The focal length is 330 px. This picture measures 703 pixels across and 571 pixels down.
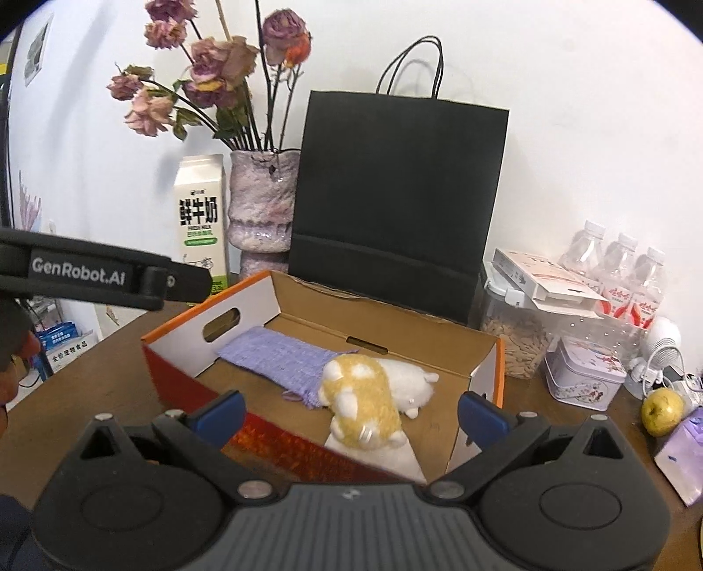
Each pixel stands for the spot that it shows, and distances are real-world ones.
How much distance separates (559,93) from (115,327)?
4.457 ft

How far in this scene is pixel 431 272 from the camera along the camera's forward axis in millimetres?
383

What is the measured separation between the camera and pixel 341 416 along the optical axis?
9.91 inches

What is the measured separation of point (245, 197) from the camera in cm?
41.3

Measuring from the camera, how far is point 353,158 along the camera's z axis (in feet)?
1.191

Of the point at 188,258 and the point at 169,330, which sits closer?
the point at 169,330

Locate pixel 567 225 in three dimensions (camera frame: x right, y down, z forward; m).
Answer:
(0.315, -0.133, 0.391)

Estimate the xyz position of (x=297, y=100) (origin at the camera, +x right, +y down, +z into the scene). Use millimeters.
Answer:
(-92, -355, 447)

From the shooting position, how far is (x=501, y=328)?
38.1 centimetres

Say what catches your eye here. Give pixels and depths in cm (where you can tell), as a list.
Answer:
- seed jar (514, 338): 37.8 cm
- yellow-and-white plush toy (365, 395): 25.9 cm
- purple cloth pouch (281, 358): 36.6 cm
- tin (585, 378): 33.7 cm
- yellow-green fruit (661, 411)
- open cardboard box (246, 299): 41.4 cm

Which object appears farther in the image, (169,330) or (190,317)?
(190,317)

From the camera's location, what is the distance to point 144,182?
0.636 m

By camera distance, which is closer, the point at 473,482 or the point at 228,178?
the point at 473,482

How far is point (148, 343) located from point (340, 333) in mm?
252

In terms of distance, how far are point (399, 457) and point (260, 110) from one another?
1.702 ft

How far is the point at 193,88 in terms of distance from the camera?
0.280 metres

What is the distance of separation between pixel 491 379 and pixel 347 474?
0.182 metres

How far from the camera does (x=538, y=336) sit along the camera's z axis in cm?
36.9
